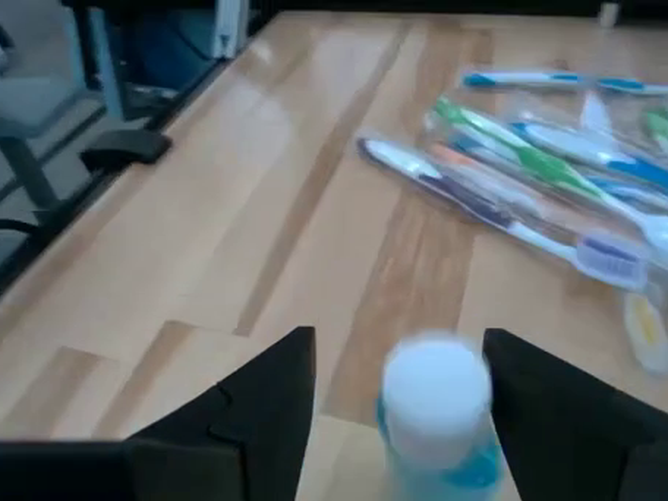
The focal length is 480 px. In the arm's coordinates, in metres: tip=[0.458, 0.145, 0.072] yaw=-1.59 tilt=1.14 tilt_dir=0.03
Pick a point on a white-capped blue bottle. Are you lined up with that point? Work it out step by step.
White-capped blue bottle: pixel (435, 418)
Going straight down, the gripper lands at: (407, 480)
Error right in the picture ≈ 0.005 m
Error up in the picture ≈ -0.023 m, ignoring height (the point only appears above the landing spot because of the viewpoint)
Picture right, in the arm's axes = (cos(yaw), sin(yaw)) = (cos(-1.59), sin(-1.59)) = (-0.019, -1.000)
Picture up, in the arm's axes = (-sin(yaw), cos(yaw)) = (1.000, -0.019)
Move = error right * picture right + error up * picture up = 0.005 * (-0.019, -1.000) + (-0.023) * (1.000, -0.019) = (-0.023, -0.005) m
New position = tip + move = (0.458, 0.145) + (-0.023, -0.005) = (0.435, 0.140) m
Length of the move = sqrt((-0.023)^2 + (-0.005)^2) = 0.024 m
Lined up (within 0.02 m)? 0.024 >= 0.02, so no
